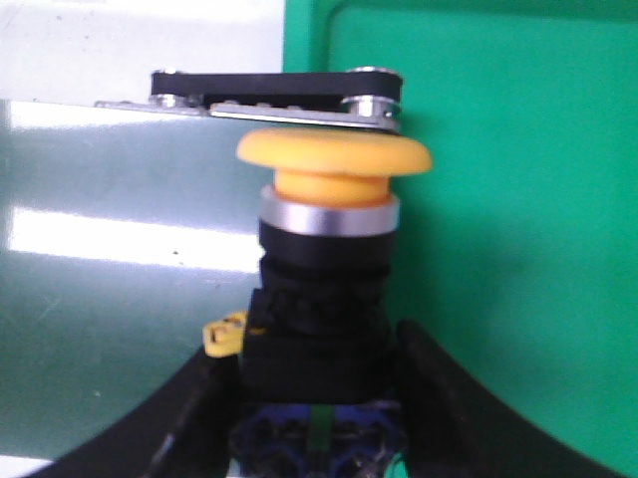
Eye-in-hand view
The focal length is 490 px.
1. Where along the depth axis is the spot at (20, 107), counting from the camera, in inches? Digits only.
8
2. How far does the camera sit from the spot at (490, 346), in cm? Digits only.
27
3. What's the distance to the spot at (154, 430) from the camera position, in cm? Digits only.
7
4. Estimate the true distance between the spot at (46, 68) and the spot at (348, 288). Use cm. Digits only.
26
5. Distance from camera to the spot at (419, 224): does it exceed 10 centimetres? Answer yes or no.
Yes.
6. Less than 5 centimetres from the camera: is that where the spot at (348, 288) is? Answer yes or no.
No.
